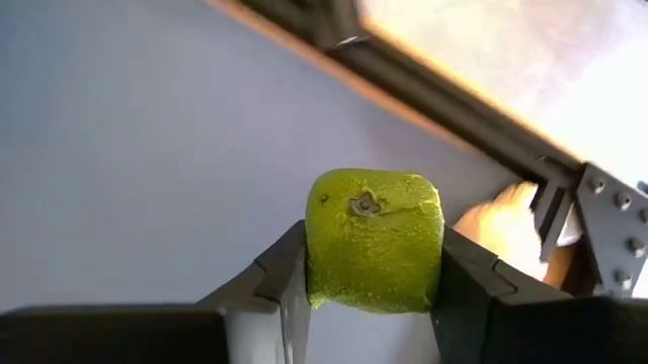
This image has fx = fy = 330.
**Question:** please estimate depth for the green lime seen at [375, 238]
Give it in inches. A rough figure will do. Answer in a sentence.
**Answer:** Measured from the camera, the green lime seen at [375, 238] is 3 inches away.

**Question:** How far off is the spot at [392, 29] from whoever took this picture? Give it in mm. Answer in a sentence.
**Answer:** In camera coordinates, the spot at [392, 29] has a depth of 173 millimeters.

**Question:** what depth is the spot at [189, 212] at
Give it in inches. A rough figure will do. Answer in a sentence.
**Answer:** The camera sees the spot at [189, 212] at a depth of 7 inches.

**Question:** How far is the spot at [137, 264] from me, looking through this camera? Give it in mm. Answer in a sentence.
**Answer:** The spot at [137, 264] appears at a camera distance of 168 millimeters.

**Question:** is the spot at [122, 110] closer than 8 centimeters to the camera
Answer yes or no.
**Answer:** No.

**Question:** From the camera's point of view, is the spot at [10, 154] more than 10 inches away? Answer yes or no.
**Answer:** No.

